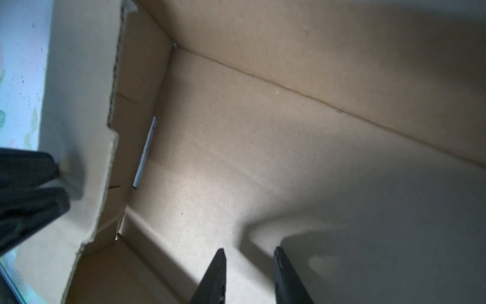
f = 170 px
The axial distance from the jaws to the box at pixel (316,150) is 17 mm.
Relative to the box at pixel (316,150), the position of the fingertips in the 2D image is lower.
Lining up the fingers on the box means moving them 36 mm right and 52 mm up.
